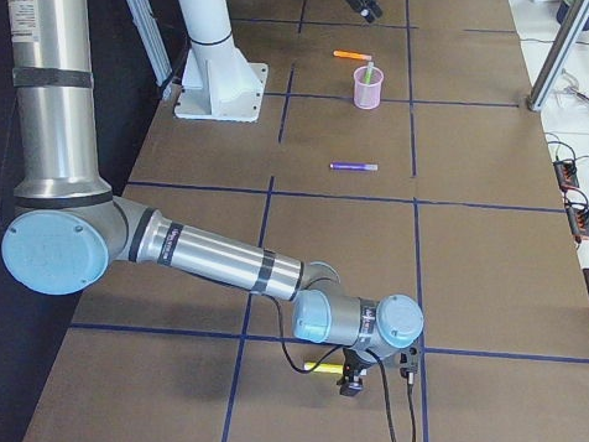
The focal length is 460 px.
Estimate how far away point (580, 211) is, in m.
1.297
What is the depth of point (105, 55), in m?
1.277
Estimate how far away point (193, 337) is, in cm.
102.3
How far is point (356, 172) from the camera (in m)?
1.297
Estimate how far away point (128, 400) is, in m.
0.945
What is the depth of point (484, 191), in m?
1.260
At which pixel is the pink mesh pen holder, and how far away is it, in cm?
(366, 88), 141.1 cm
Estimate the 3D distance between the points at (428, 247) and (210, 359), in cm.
58.1
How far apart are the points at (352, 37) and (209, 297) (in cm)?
107.3
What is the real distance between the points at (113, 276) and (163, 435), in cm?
39.9
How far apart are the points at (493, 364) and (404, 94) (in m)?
0.871
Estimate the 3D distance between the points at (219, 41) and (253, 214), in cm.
49.8
